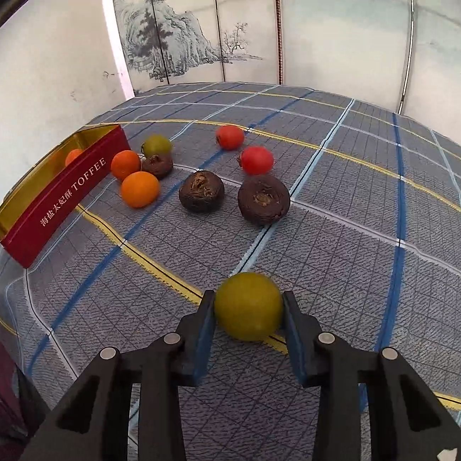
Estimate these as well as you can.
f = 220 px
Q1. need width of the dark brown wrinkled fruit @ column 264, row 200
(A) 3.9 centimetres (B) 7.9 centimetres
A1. A

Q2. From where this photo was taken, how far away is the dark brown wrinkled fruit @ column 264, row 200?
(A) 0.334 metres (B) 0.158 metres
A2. B

